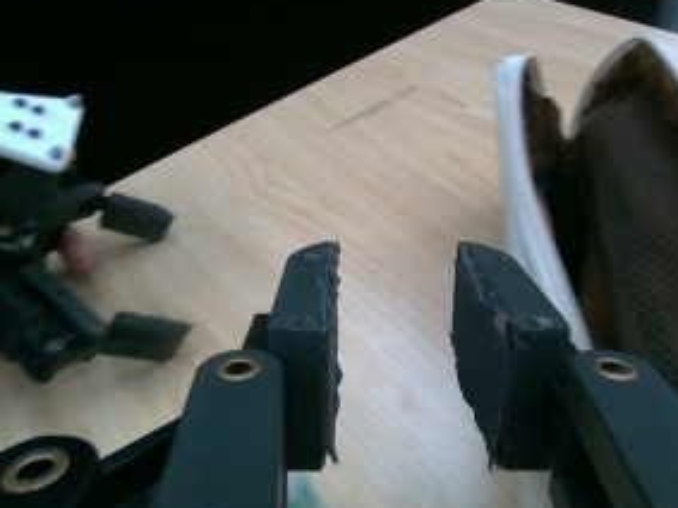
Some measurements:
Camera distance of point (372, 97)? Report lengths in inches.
The depth is 16.7 in.
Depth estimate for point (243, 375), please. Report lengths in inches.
The depth is 2.8 in.
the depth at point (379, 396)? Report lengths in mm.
Estimated at 243 mm.
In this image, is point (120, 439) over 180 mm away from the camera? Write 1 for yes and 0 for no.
1
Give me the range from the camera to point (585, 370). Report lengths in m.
About 0.068 m from the camera.
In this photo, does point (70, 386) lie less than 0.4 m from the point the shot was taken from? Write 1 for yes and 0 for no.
1
